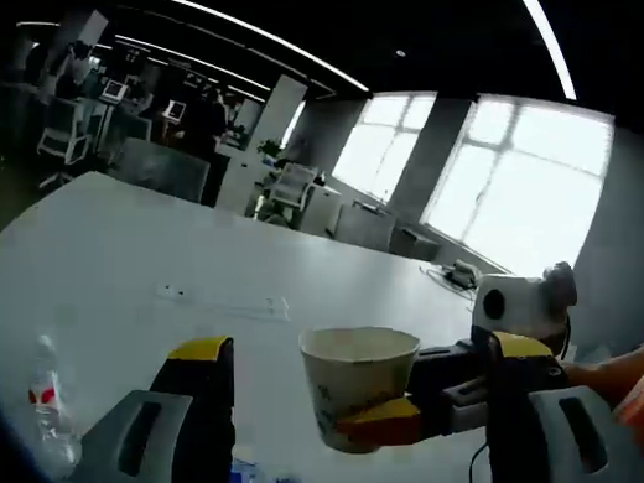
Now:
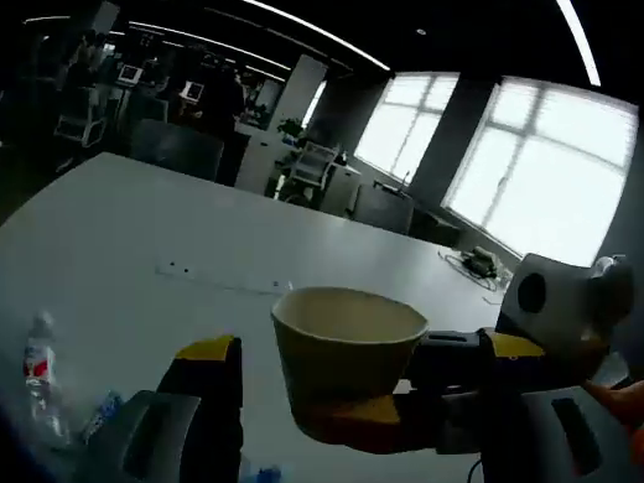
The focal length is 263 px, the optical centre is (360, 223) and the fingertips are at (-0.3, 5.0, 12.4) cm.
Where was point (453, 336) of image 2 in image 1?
[440, 350]
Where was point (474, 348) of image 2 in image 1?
[462, 356]
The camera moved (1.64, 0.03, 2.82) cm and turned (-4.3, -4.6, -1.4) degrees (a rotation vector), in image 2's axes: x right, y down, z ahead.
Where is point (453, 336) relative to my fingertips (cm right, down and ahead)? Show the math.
In image 1: (440, 350)
Lens distortion: too large to triangulate
Depth by eye ≈ 16.4 cm
Right of the camera ≈ 6.6 cm
Down from the camera ≈ 7.9 cm
Offset = (right, down, depth) - fingertips = (6.6, 7.9, 16.4) - (-0.3, 5.0, 12.4) = (6.9, 2.9, 4.0) cm
Between the fingers? no
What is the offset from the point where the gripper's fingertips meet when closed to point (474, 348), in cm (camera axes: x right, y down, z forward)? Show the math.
In image 1: (462, 356)
Lens distortion: too large to triangulate
Depth by eye ≈ 14.4 cm
Right of the camera ≈ 7.4 cm
Down from the camera ≈ 8.1 cm
Offset = (right, down, depth) - fingertips = (7.4, 8.1, 14.4) - (-0.3, 5.0, 12.4) = (7.7, 3.1, 2.0) cm
Between the fingers? no
